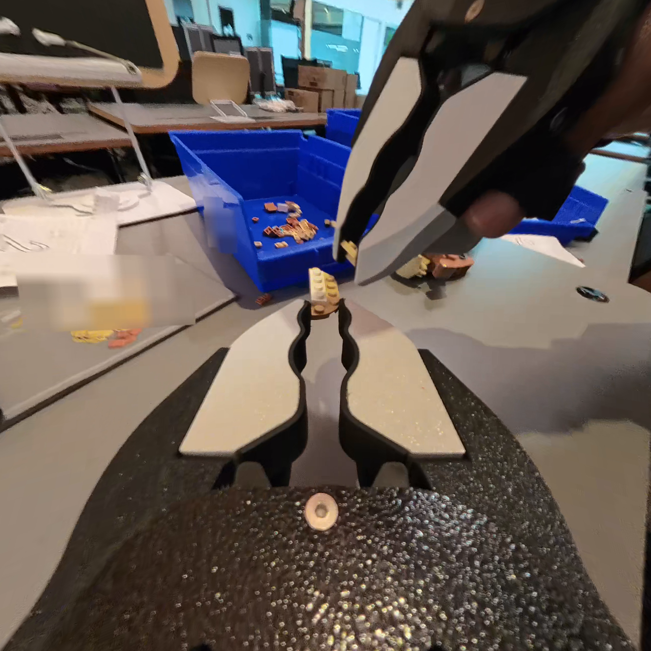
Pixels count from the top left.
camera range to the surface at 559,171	9.8 cm
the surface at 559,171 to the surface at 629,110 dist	3.4 cm
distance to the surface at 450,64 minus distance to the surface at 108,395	-8.1 cm
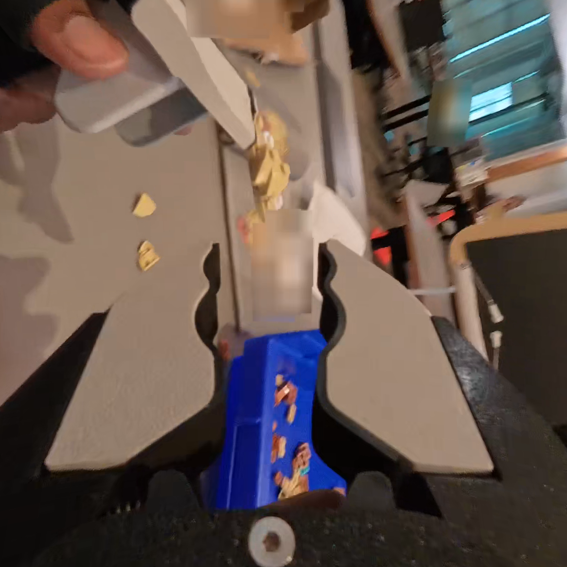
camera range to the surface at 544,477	6.4 cm
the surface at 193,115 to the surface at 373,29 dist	303.4 cm
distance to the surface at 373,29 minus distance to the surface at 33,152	241.0 cm
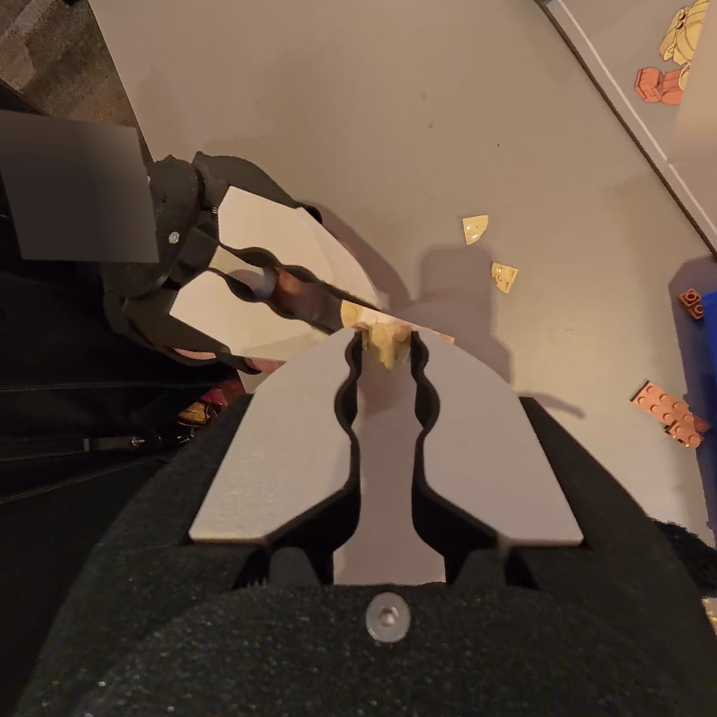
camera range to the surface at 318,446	8.1 cm
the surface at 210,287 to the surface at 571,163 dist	22.1 cm
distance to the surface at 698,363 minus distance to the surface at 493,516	13.6 cm
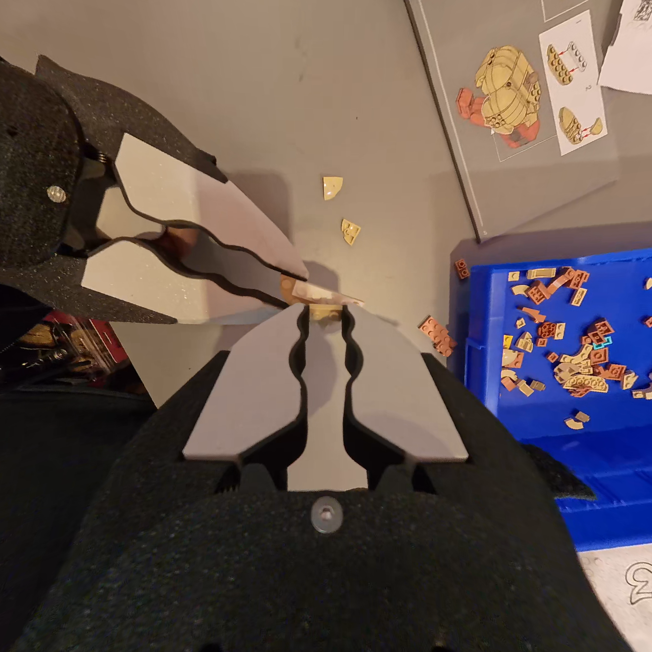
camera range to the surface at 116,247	11.7 cm
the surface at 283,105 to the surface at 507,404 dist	34.0 cm
